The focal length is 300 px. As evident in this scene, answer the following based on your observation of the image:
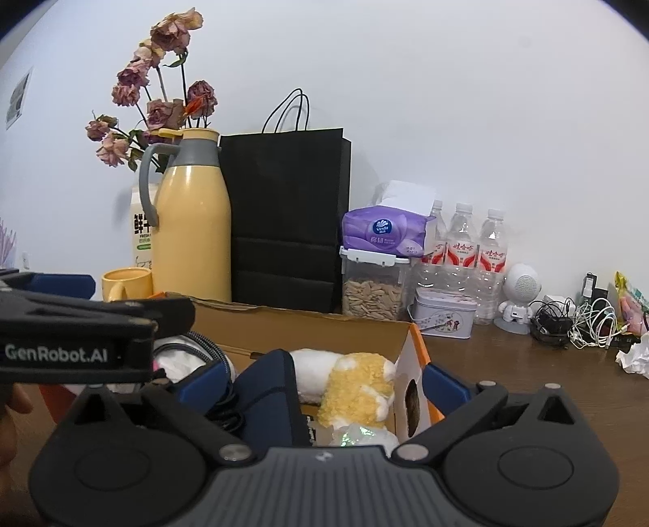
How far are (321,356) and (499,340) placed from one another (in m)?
0.363

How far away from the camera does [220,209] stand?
0.432 m

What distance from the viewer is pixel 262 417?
0.613 ft

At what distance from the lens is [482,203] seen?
519mm

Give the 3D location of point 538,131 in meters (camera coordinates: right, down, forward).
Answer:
(0.443, -0.337, 0.445)

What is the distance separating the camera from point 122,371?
0.286 ft

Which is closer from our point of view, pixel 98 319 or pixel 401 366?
pixel 98 319

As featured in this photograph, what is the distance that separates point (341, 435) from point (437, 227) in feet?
1.515

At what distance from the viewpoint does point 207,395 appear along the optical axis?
10.7 centimetres

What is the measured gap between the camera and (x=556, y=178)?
0.462 meters

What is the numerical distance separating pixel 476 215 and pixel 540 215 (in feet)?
0.505

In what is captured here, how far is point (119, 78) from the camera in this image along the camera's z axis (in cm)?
34.0

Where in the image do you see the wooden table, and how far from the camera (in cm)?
(527,365), 37.4 cm

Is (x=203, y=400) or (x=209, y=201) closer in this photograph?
(x=203, y=400)

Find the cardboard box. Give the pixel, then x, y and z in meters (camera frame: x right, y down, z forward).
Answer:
(324, 324), at (-0.001, 0.037, 0.343)

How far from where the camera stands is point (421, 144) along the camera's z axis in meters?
0.519

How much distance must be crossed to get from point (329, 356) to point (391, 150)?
0.442 metres

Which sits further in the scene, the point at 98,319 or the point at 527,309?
the point at 527,309

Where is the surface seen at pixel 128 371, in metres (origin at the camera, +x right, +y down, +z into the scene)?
(-0.071, 0.028, 0.089)

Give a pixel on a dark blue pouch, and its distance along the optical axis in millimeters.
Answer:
(275, 389), 208 millimeters
